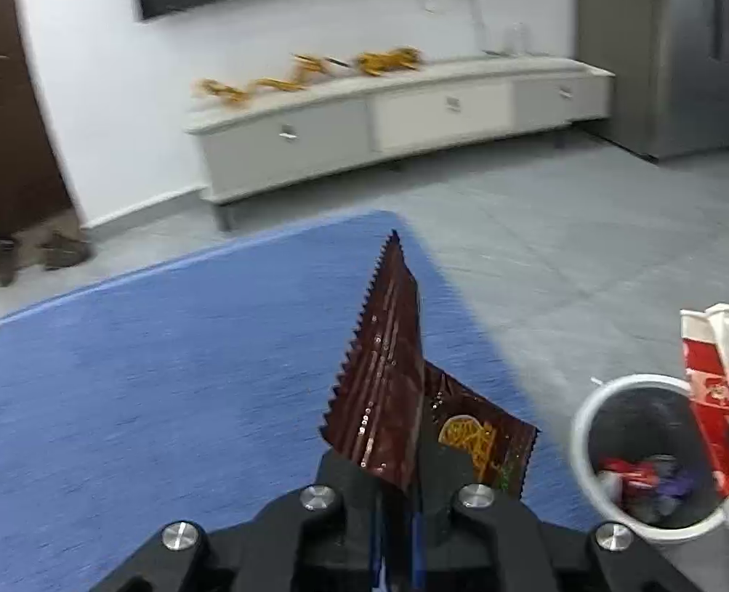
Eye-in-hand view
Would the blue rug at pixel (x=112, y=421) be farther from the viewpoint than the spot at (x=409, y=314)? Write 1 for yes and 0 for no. 1
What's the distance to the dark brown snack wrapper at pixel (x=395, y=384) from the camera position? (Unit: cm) ~9.3 cm
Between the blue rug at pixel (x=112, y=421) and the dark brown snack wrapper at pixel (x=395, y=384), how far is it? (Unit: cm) ~33.9 cm
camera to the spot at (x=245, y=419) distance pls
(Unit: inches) ~12.7 in
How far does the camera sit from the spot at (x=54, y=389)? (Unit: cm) ~36.6 cm
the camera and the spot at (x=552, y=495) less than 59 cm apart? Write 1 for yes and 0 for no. 1
